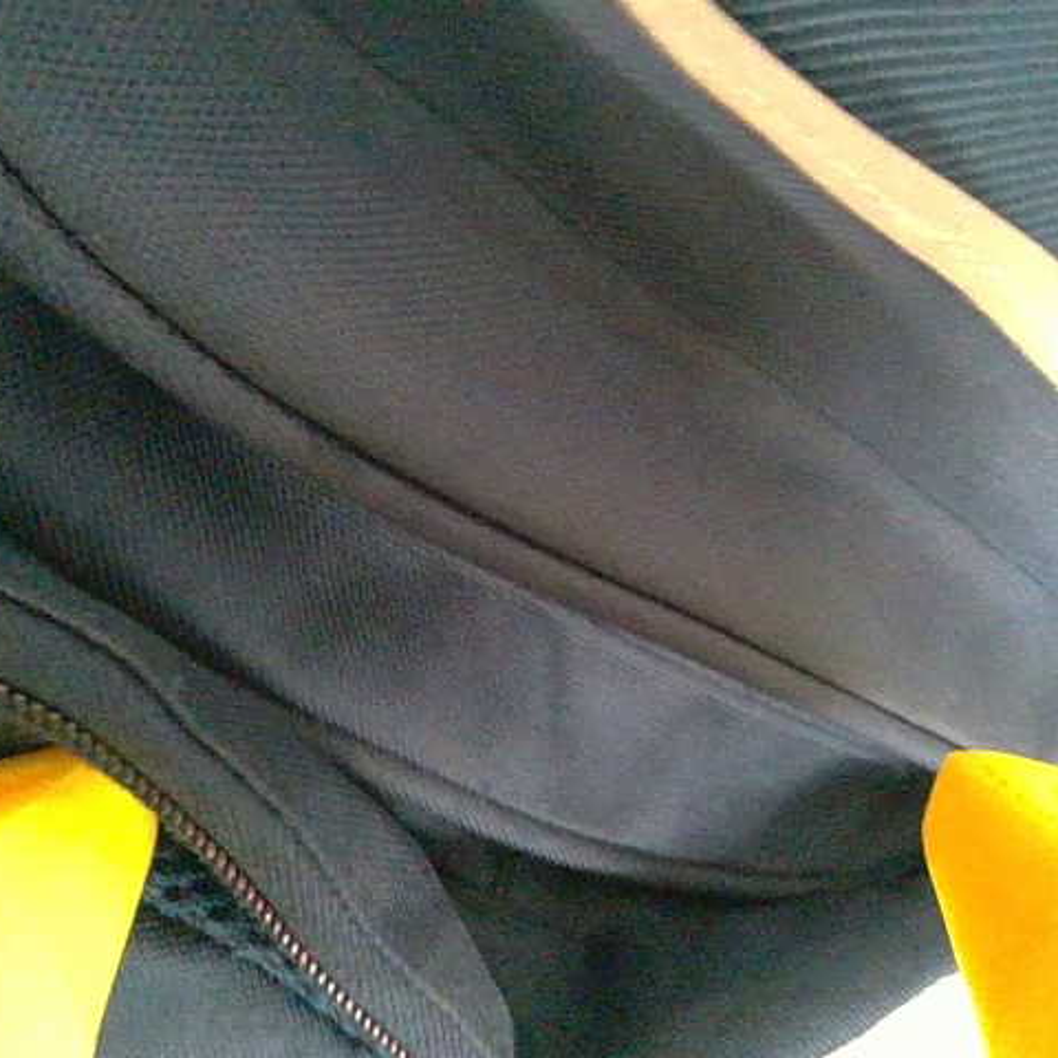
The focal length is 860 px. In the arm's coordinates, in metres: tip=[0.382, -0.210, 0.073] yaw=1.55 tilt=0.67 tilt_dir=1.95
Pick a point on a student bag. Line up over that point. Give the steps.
Student bag: pixel (554, 508)
Spot straight below the gripper: (484, 754)
Gap right in the picture ≈ 0.006 m
Gap up in the picture ≈ 0.030 m
Picture right, in the arm's axes = (cos(yaw), sin(yaw)) = (cos(1.55), sin(1.55)) = (0.021, 1.000)
Picture up, in the arm's axes = (-sin(yaw), cos(yaw)) = (-1.000, 0.021)
Move = gap right · picture right + gap up · picture up = 0.006 · (0.021, 1.000) + 0.030 · (-1.000, 0.021) = (-0.030, 0.007) m
New position = tip + move = (0.382, -0.210) + (-0.030, 0.007) = (0.352, -0.203) m
Distance to move = √((-0.030)² + 0.007²) = 0.031 m
Already lined up (within 0.02 m)? 0.031 ≥ 0.02, so no
